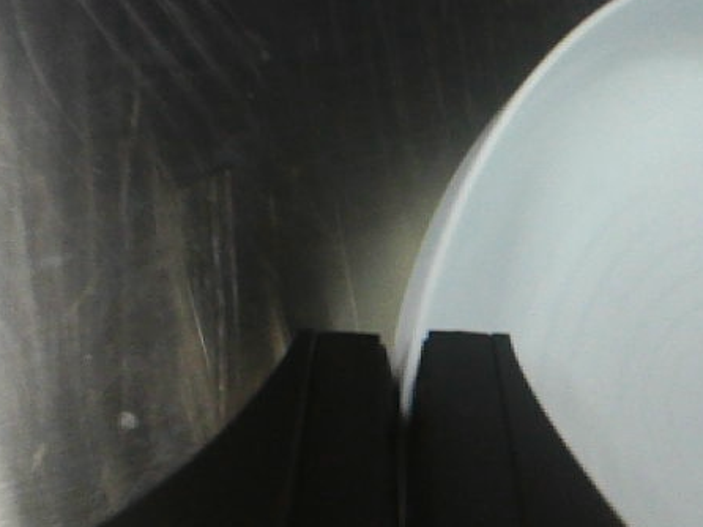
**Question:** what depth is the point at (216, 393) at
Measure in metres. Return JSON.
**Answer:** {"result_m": 0.21}

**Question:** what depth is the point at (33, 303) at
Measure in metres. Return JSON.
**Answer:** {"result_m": 0.20}

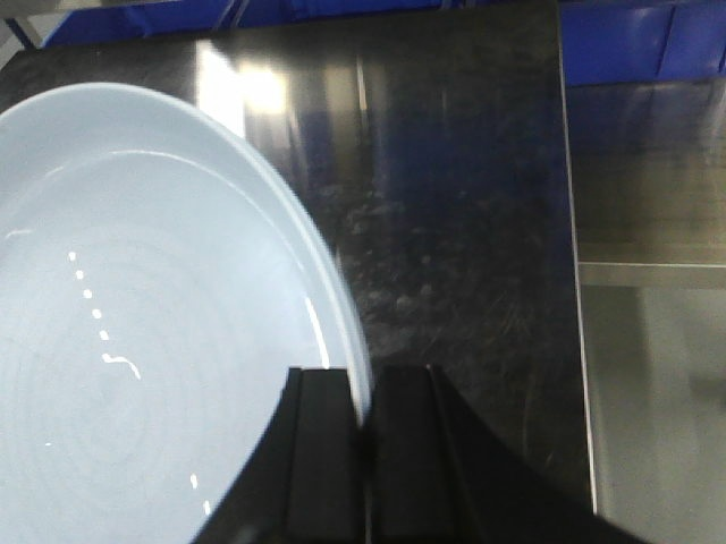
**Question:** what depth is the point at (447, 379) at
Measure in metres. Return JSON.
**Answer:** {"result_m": 0.10}

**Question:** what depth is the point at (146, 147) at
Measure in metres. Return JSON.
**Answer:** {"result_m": 0.15}

